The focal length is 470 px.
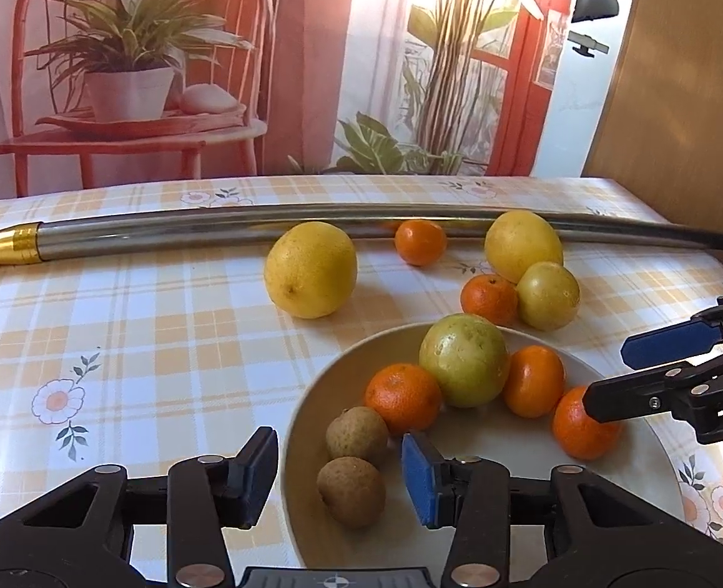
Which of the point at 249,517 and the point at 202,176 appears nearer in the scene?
the point at 249,517

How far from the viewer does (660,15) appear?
505 millimetres

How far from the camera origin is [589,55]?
86.5cm

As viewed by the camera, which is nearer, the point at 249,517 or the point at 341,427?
the point at 249,517

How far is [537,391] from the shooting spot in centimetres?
22.4

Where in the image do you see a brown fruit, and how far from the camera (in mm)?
(351, 491), 167 mm

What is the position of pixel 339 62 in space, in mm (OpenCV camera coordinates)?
(-29, -361, 664)

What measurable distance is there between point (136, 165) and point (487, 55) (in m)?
0.602

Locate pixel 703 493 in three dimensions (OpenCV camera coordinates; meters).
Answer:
(0.213, 0.116, 0.210)

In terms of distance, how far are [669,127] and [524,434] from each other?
629mm

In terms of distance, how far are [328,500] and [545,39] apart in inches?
32.08

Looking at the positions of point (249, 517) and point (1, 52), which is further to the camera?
point (1, 52)

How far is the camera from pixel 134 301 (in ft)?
0.896

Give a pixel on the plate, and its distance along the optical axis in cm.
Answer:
(652,468), 20.0 cm

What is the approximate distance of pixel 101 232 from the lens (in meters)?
0.295

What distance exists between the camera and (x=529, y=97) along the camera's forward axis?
2.461ft

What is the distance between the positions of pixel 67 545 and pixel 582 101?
4.623 ft

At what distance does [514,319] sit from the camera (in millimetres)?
312

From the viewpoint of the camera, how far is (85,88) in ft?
1.872
